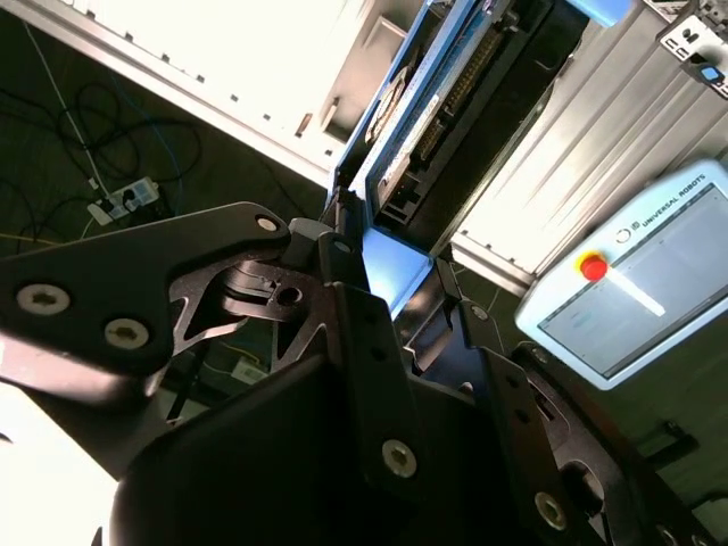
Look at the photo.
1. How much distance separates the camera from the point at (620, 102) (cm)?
50.1 centimetres.
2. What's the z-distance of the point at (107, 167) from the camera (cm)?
Estimated at 136.8 centimetres.
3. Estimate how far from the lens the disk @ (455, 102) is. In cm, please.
Depth: 12.5 centimetres.
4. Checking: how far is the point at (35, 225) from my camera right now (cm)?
That's 145.4 centimetres.
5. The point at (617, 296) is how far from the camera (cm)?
The camera is 59.0 centimetres from the point at (617, 296).
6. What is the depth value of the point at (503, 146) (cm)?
That's 12.9 centimetres.
